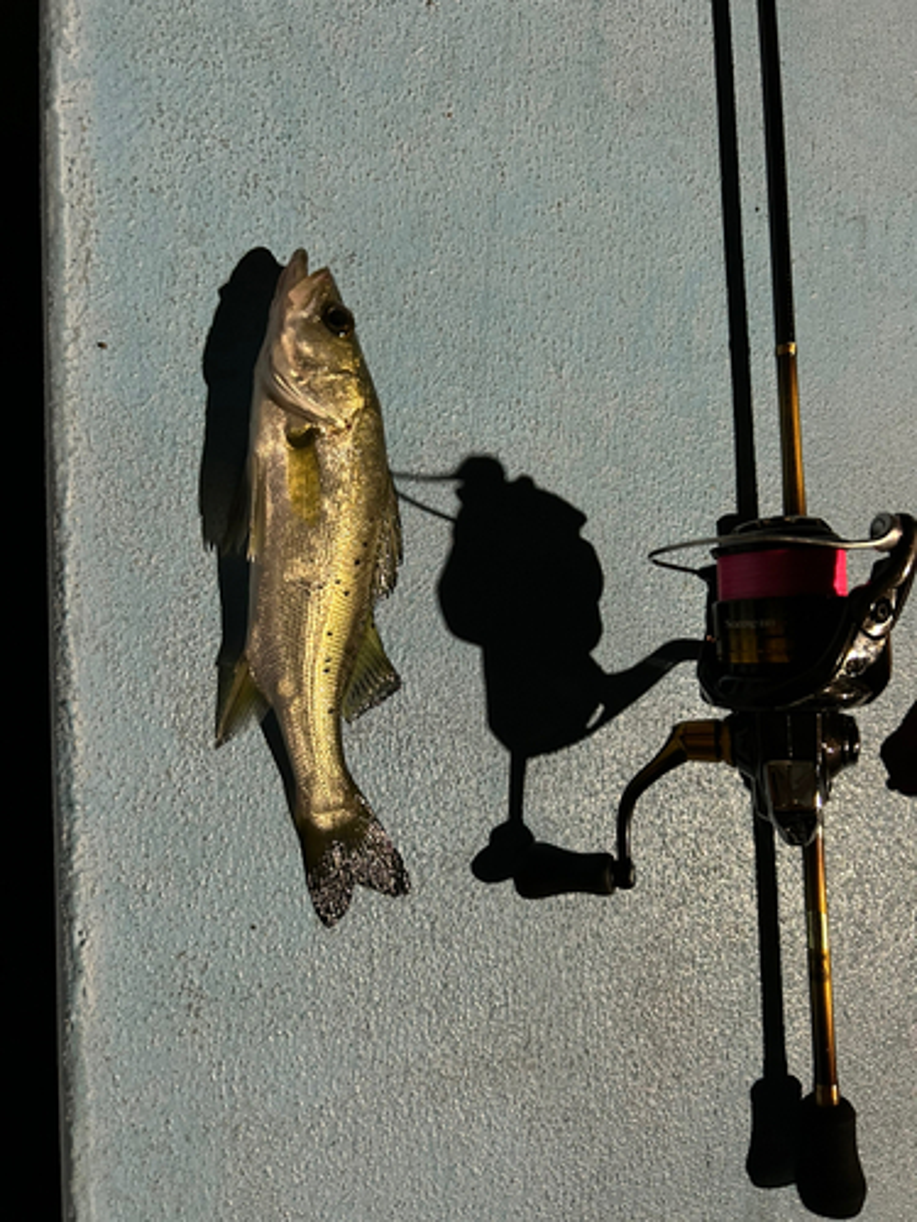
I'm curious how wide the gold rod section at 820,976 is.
Measured across, the gold rod section at 820,976 comes to 0.7 cm.
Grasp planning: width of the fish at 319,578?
A gripper closing on the fish at 319,578 needs an opening of about 5.2 cm.
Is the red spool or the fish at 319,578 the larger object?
Between the fish at 319,578 and the red spool, the physically larger object is the fish.
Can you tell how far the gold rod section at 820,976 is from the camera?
The distance between the lens and the gold rod section at 820,976 is 60.9 cm.
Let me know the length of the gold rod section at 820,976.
The longest measurement of the gold rod section at 820,976 is around 10.3 cm.
